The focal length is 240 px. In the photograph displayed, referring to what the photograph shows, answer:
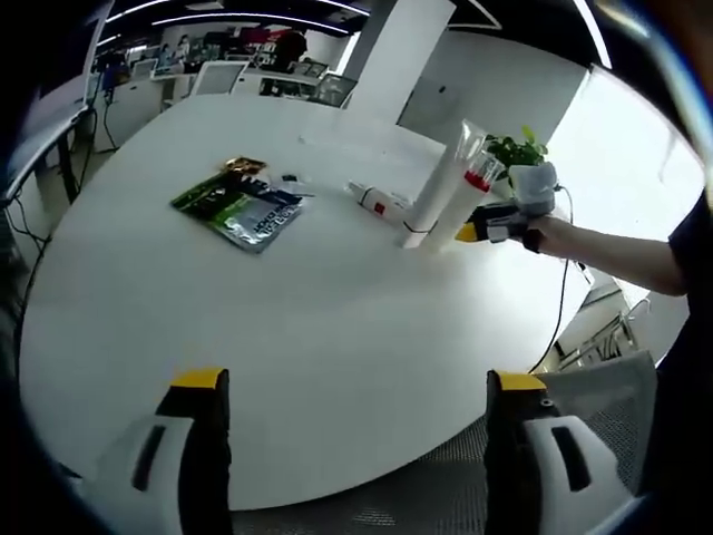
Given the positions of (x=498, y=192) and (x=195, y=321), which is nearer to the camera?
(x=195, y=321)

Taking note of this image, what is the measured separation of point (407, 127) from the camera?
10.201 ft

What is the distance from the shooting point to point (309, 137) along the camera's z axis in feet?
1.630

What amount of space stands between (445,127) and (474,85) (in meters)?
0.783

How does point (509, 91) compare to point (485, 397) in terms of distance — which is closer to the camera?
point (485, 397)

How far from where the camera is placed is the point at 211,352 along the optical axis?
0.145 meters

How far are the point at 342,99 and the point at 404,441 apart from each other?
7.366ft

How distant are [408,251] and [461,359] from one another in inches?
6.27

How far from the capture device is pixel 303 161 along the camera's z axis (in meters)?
0.397

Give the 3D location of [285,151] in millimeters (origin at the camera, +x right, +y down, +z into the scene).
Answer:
(-147, -228, 404)

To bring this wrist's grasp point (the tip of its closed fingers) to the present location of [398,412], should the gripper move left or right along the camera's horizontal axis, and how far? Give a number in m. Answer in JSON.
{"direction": "right", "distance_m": 0.034}

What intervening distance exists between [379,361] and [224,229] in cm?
20.9

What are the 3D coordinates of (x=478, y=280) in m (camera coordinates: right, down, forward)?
(0.187, 0.020, 0.340)

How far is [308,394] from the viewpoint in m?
0.155

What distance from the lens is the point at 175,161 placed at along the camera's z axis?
0.908 ft

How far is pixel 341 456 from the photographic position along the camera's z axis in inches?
5.08

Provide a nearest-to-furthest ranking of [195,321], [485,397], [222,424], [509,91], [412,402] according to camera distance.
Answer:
1. [222,424]
2. [195,321]
3. [412,402]
4. [485,397]
5. [509,91]

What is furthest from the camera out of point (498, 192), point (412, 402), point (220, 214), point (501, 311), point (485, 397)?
point (498, 192)

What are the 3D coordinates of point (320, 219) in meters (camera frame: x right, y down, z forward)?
(-0.052, -0.062, 0.296)

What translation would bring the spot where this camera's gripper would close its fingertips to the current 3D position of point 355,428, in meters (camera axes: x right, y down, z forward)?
(-0.001, 0.071, 0.024)

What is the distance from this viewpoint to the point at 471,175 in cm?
26.3

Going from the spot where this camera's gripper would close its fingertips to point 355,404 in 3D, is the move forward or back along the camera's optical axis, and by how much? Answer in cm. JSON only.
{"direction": "forward", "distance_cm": 3.8}

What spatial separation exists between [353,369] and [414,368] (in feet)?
0.199

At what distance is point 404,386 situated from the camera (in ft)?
0.610

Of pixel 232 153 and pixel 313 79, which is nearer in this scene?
pixel 232 153

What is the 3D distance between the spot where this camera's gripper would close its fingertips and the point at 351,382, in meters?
0.065

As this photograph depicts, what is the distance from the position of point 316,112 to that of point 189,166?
62.4 centimetres
